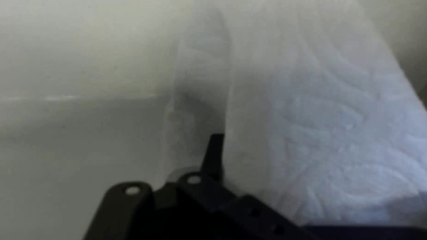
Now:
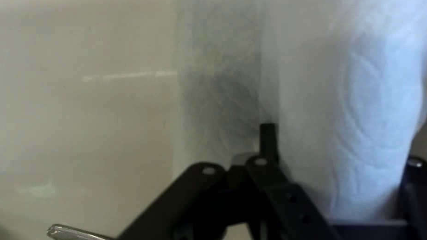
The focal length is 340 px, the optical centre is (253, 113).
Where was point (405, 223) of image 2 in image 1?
on the gripper
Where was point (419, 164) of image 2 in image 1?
on the gripper
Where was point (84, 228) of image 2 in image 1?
out of view
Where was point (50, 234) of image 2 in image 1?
out of view
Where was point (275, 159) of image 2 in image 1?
on the gripper
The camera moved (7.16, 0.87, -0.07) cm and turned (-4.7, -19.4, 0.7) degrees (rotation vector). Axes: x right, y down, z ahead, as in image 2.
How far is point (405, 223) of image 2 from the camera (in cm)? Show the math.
In image 1: it moves with the camera, so can't triangulate
Depth by eye: about 9.6 cm
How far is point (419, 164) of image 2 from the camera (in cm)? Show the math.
In image 1: it moves with the camera, so can't triangulate
Depth by eye: about 12.5 cm
